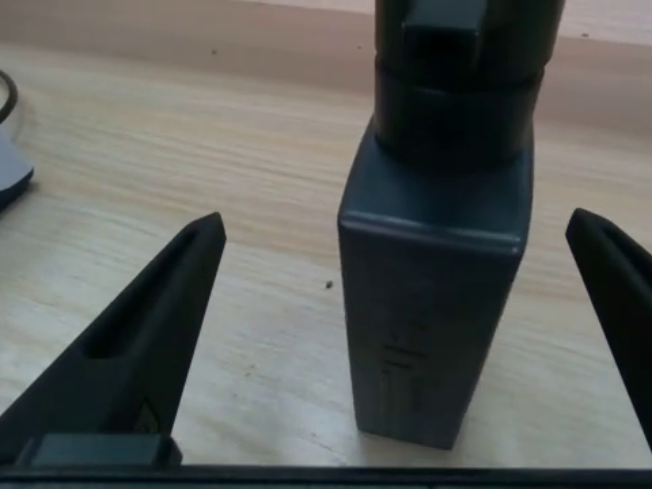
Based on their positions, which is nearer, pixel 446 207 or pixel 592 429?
pixel 446 207

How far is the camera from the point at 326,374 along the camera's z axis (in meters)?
0.171

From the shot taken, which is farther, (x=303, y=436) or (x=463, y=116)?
(x=303, y=436)

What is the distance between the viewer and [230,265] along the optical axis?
212mm

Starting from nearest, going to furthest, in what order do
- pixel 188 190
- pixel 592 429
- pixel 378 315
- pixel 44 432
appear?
pixel 44 432 < pixel 378 315 < pixel 592 429 < pixel 188 190

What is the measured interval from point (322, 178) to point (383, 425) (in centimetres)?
15.0

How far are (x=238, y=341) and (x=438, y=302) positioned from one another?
0.115 meters

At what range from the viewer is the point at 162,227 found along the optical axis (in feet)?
0.759

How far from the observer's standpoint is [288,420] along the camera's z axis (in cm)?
15.9

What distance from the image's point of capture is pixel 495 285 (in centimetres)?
7.9

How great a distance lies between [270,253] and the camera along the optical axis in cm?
21.6

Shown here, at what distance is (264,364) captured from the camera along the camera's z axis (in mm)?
175

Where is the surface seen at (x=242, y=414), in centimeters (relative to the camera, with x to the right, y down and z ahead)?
(-3.0, 6.2, 16.2)

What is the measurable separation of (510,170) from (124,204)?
217 mm

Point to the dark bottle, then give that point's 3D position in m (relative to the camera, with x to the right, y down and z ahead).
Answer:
[435, 319], at (0.023, 0.016, 0.092)

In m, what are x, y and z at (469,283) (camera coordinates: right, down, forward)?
(0.027, 0.007, 0.081)

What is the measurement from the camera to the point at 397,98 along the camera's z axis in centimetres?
7.6

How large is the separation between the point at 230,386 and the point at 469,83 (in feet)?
0.467
